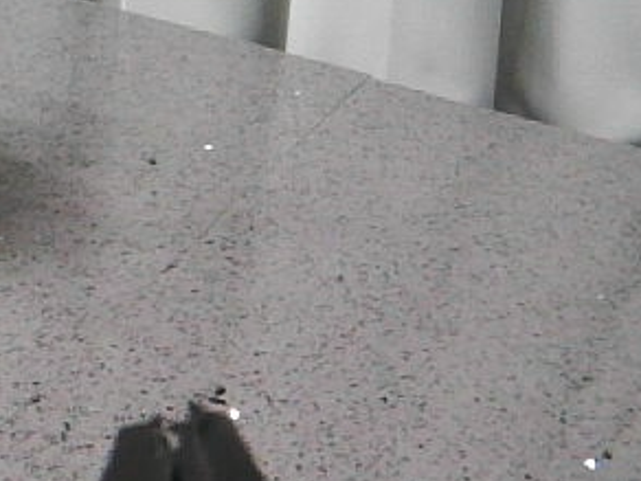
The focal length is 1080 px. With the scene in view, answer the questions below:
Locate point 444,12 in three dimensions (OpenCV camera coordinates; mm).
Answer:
(68, -126, 611)

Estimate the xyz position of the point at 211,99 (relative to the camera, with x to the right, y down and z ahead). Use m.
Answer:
(-0.060, -0.078, 0.598)

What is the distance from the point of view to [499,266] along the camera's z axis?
49.7 cm

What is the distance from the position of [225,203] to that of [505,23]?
0.726ft

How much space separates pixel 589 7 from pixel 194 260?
0.921 ft

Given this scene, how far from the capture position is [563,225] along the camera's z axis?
1.760ft

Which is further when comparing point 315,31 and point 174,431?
point 315,31

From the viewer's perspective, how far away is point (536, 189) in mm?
562

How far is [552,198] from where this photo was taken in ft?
1.82

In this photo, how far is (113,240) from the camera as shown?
18.42 inches

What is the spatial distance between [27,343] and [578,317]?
0.747 ft

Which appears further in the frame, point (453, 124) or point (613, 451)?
point (453, 124)

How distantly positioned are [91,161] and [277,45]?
0.21 metres

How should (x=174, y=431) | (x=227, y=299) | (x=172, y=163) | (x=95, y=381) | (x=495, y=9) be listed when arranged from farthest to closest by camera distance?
(x=495, y=9), (x=172, y=163), (x=227, y=299), (x=95, y=381), (x=174, y=431)

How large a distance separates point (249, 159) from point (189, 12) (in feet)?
0.56

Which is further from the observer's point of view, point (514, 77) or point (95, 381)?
point (514, 77)

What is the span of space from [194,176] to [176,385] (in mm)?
155

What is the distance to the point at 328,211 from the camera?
517 mm

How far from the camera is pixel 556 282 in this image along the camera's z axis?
49.3 centimetres

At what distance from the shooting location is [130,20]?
2.203 ft

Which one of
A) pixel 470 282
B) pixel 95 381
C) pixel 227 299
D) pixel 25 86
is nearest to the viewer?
pixel 95 381

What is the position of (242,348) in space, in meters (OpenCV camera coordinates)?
(-0.030, 0.042, 0.421)

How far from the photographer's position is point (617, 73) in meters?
0.63
